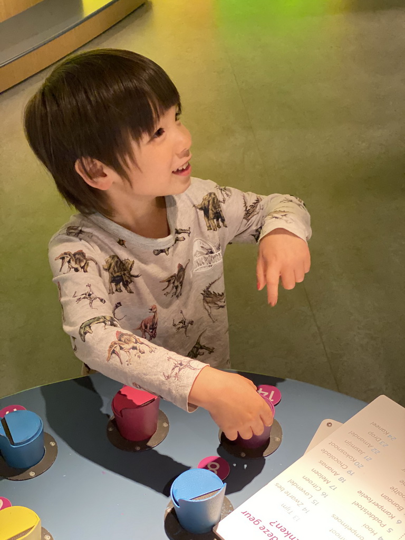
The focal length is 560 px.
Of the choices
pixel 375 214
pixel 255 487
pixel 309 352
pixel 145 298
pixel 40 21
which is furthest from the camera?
pixel 40 21

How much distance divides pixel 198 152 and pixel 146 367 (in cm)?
191

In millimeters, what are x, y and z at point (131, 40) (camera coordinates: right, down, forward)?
(-434, -1405, 3426)

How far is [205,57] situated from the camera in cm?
326

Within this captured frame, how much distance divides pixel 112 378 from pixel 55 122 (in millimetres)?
419

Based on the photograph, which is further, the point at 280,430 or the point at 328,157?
the point at 328,157

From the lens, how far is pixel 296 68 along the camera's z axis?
10.2 ft

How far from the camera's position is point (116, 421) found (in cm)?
87

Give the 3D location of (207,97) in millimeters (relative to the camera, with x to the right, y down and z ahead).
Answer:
(26, -900, 2928)

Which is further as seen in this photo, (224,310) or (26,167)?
(26,167)

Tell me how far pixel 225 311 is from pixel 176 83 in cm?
206

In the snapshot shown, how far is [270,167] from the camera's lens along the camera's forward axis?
2480 millimetres

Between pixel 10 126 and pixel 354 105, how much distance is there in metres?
1.74

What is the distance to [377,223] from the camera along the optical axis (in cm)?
221

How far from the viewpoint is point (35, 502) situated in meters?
0.78

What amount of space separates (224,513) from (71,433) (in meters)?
0.27

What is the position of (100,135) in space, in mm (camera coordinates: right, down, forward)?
(-163, -216, 896)

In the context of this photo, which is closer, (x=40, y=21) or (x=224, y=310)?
(x=224, y=310)

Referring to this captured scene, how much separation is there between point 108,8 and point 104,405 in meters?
3.21

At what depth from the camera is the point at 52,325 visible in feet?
6.32

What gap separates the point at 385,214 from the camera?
2.24m

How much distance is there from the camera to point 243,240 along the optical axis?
1.23 meters

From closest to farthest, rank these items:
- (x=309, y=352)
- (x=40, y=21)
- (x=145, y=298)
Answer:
(x=145, y=298) < (x=309, y=352) < (x=40, y=21)
